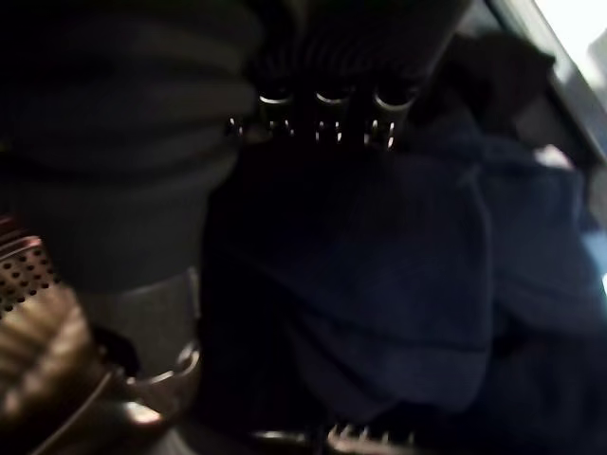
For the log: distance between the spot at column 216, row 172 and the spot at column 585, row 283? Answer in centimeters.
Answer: about 16.7 centimeters
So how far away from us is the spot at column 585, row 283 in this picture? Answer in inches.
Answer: about 5.3 inches
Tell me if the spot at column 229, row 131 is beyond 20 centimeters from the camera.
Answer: nope
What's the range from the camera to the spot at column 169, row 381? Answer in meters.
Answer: about 0.105 meters
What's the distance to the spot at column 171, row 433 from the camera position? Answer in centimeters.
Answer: about 15.0 centimeters
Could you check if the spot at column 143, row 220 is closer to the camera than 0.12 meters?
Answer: yep
